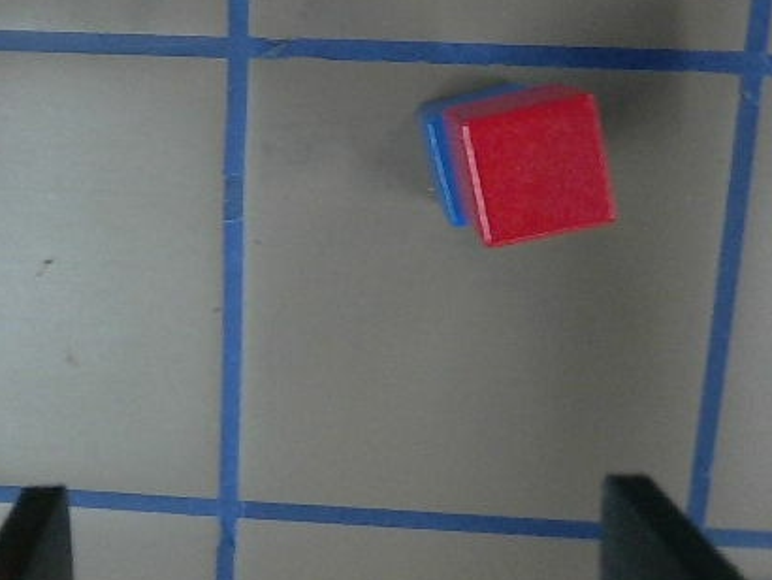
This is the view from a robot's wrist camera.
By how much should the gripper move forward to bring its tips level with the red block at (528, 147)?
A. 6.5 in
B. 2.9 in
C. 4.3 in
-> A
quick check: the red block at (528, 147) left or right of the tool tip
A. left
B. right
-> B
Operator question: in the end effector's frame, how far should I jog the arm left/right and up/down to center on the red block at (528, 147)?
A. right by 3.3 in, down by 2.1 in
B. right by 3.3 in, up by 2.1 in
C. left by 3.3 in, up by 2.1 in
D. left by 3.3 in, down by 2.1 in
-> B
